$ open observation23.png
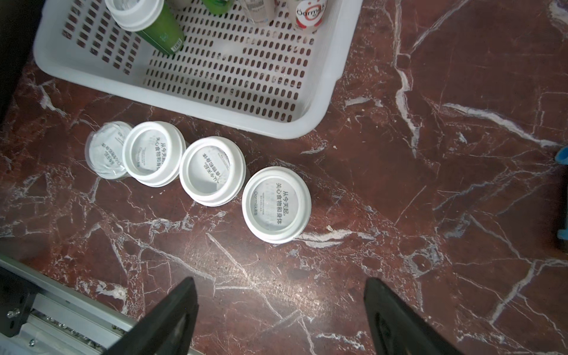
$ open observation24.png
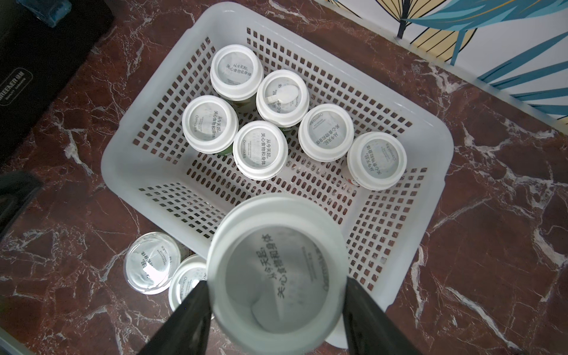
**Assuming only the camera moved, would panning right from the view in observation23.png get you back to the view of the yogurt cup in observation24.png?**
no

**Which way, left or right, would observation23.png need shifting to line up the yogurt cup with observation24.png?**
right

